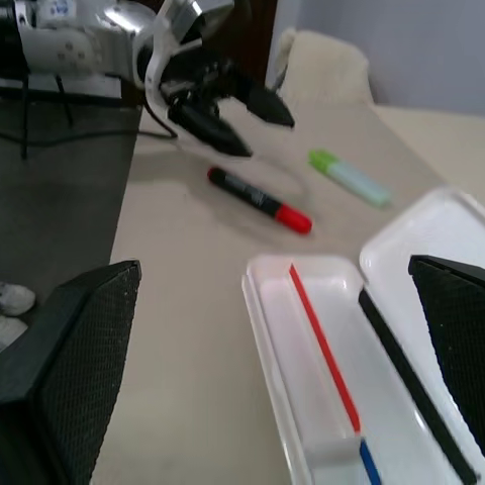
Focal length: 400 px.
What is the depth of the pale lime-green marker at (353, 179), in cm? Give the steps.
Physical size ~ 12.3 cm
Edge pixels: (309, 151), (388, 202)
Size in pixels = sqrt((388 - 309)**2 + (202 - 151)**2) = 94 px
Distance from the camera = focal length * physical size / size in pixels = 400 * 12.3 / 94 = 52.3 cm
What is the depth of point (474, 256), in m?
0.284
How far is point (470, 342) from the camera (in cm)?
7.8
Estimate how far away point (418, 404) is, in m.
0.254
